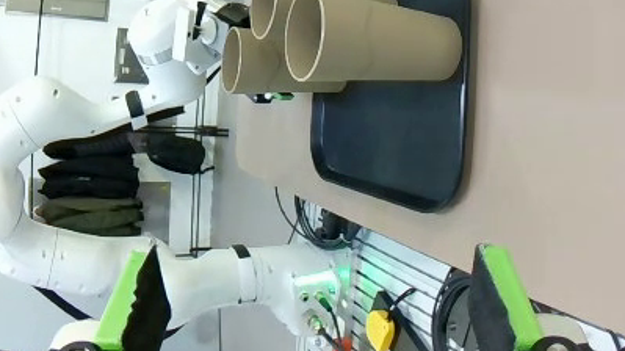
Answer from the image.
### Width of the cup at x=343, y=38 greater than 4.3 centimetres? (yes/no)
Yes

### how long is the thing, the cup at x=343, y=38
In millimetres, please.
My estimate is 171 millimetres.

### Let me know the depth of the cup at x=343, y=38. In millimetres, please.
I'd estimate 479 millimetres.

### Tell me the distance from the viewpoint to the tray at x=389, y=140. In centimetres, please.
65.8 centimetres.

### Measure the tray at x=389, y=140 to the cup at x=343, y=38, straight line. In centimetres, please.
The distance is about 21.5 centimetres.

